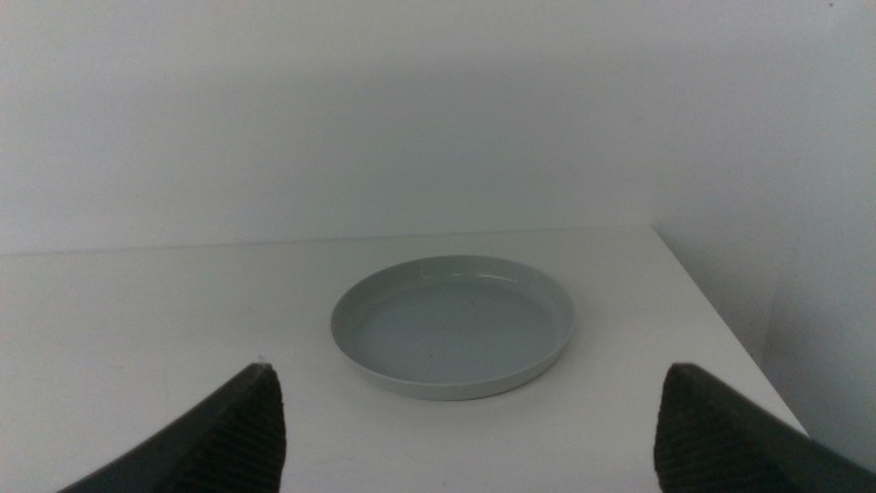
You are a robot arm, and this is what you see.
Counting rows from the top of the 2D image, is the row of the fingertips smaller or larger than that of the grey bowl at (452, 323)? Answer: larger
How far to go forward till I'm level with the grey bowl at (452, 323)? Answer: 0.340 meters
